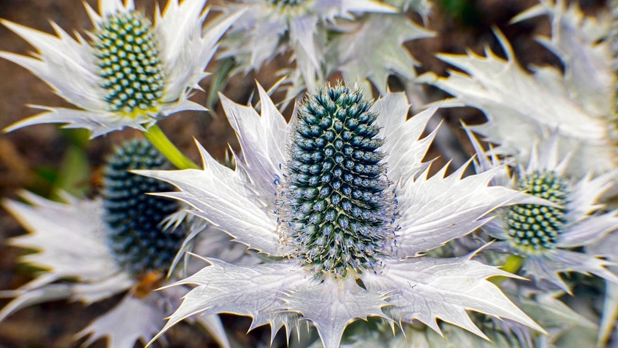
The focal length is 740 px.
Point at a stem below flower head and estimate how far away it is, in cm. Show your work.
Position in the image: (168, 148)
Edges: (148, 129), (199, 168)
Size in pixels = sqrt((199 - 148)^2 + (168 - 129)^2) = 64 px
Actual size: about 1.4 cm
Depth = focal length * actual size / size in pixels = 740 * 1.4 / 64 = 16.2 cm
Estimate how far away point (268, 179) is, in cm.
15.9
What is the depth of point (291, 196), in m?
0.154
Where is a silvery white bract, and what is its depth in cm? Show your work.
Position in the image: (376, 49)
Edges: (327, 63), (432, 33)
Size in pixels = sqrt((432 - 327)^2 + (63 - 33)^2) = 109 px
Actual size: about 2.9 cm
Depth = focal length * actual size / size in pixels = 740 * 2.9 / 109 = 19.7 cm
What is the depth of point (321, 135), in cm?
14.6
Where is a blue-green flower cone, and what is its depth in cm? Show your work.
Position in the image: (337, 185)
Edges: (332, 87), (342, 275)
Size in pixels = sqrt((342 - 332)^2 + (275 - 87)^2) = 188 px
Actual size: about 3.8 cm
Depth = focal length * actual size / size in pixels = 740 * 3.8 / 188 = 15.0 cm
